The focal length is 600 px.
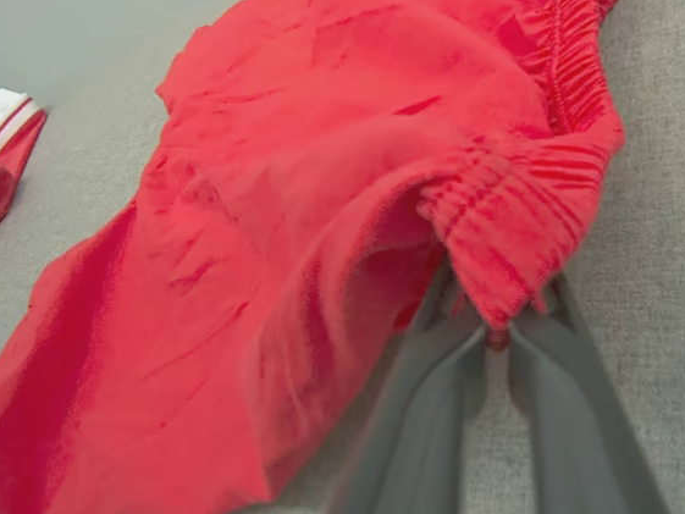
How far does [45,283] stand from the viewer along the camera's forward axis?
0.280m

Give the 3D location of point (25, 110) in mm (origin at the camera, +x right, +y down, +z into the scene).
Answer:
(-259, -124, 553)

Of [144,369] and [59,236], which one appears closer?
[144,369]

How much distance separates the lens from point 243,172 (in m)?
0.223

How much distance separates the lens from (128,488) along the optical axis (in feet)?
0.708

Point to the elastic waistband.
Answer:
[513, 230]

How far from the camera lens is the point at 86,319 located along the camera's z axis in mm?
269

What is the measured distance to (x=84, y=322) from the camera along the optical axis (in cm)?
26.8

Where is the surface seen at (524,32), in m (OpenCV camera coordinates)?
(0.058, -0.072, 0.182)

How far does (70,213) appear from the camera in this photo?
38.0 cm

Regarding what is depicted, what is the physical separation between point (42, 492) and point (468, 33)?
0.715ft

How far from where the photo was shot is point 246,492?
186 millimetres

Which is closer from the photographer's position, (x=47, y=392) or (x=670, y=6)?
(x=670, y=6)

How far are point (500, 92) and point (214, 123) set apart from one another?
0.142 meters

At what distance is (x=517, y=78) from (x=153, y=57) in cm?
35.4

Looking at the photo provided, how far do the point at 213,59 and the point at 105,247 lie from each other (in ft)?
0.341

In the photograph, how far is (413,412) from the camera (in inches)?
2.79

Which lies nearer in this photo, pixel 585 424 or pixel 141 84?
pixel 585 424
